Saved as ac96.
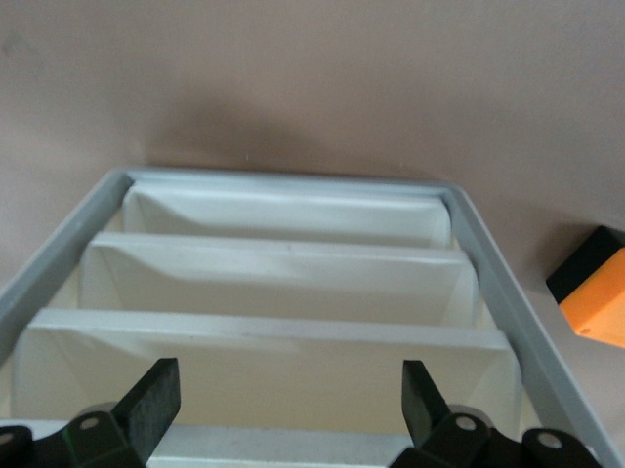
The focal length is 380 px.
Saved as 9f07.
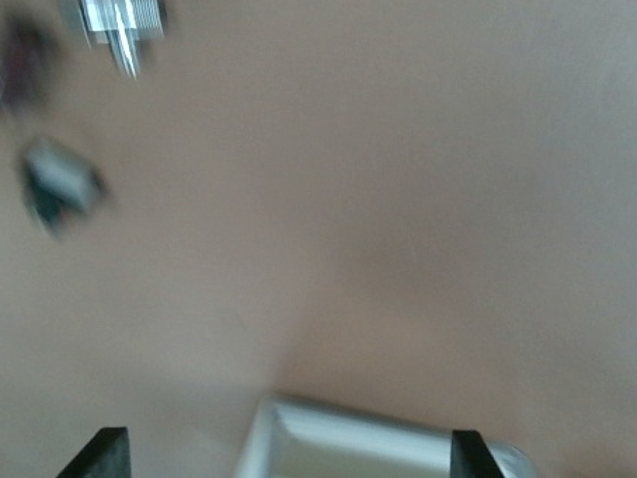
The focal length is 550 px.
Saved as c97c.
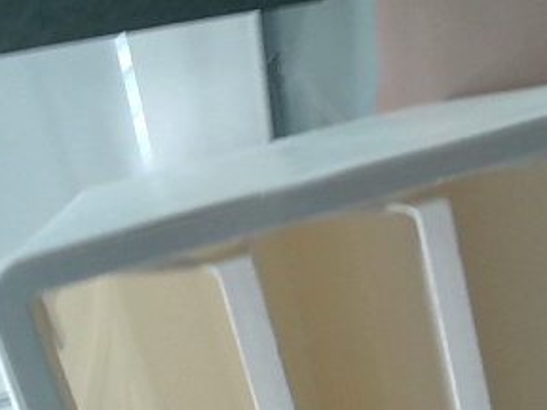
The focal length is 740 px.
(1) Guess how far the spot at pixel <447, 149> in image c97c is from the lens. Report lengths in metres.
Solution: About 0.230 m.
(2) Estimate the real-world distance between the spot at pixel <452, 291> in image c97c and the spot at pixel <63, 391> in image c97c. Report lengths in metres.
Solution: ~0.127 m
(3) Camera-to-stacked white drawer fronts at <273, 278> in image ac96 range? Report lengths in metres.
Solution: Estimated at 0.260 m.
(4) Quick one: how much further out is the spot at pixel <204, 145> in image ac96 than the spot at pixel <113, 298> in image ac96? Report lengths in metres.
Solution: About 0.045 m further away.
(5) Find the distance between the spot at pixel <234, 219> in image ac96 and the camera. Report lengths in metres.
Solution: Roughly 0.309 m.
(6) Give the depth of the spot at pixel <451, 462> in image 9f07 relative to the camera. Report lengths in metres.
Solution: 0.148 m.
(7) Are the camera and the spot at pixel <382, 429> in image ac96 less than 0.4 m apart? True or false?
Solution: True.
